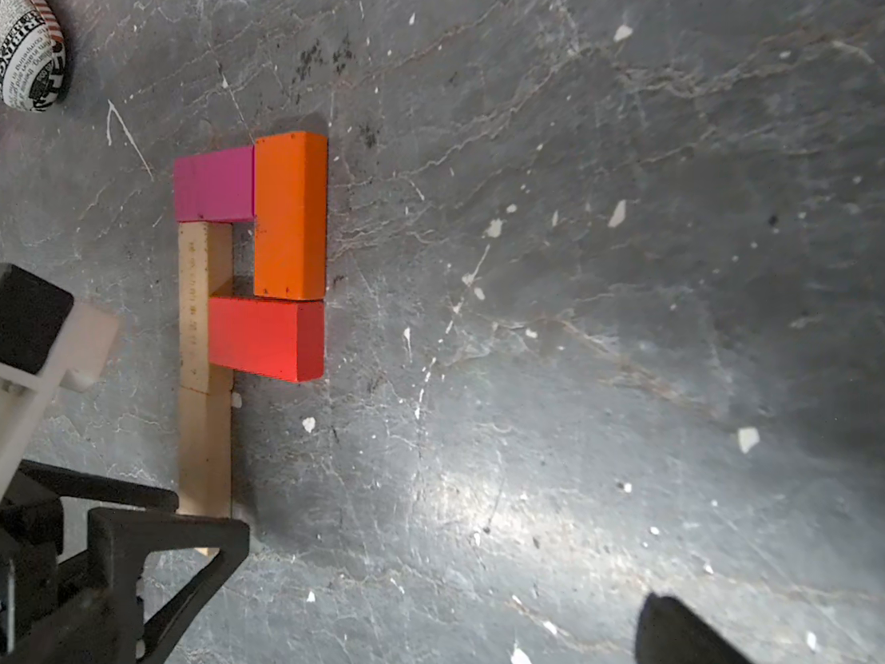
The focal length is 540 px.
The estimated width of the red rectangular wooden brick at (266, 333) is 3.0 cm.
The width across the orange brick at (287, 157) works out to 2.9 cm.
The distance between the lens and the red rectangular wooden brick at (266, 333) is 22.1 cm.
